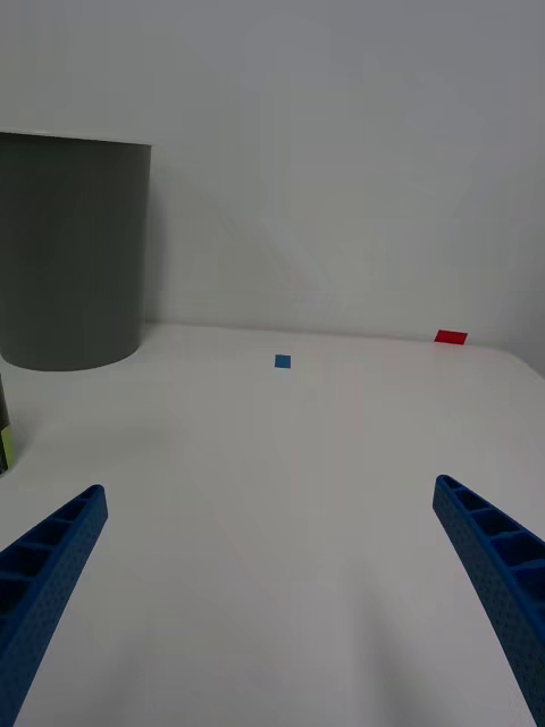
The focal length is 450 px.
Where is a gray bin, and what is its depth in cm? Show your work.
Position in the image: (70, 256)
Opposite edges: (75, 139), (75, 370)
Apparent span = 370 - 139 = 231 px
True span ≈ 24.2 cm
Distance from the camera = focal length × true span / apparent span = 450 × 24.2 / 231 = 47.1 cm
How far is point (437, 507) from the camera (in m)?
0.15
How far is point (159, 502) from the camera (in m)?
0.33
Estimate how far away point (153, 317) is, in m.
0.67
